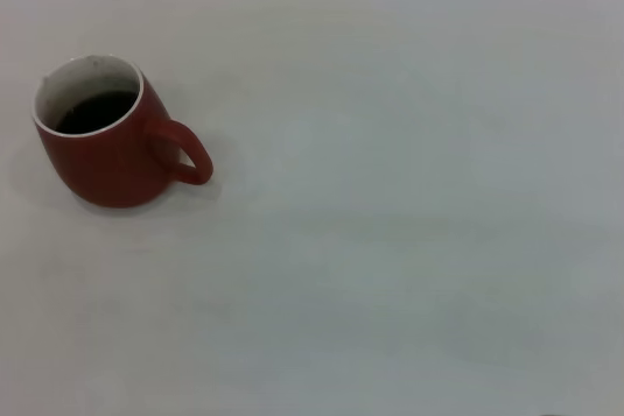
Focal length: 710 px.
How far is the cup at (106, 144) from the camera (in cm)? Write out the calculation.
Real span: about 9.8 cm
Edge pixels: (63, 181), (160, 100)
Span in the image = sqrt((160 - 63)^2 + (181 - 100)^2) = 126 px
Distance = focal length * real span / span in the image = 710 * 9.8 / 126 = 55.2 cm
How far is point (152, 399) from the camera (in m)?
0.489
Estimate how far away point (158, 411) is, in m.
0.484
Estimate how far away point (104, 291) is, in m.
0.530
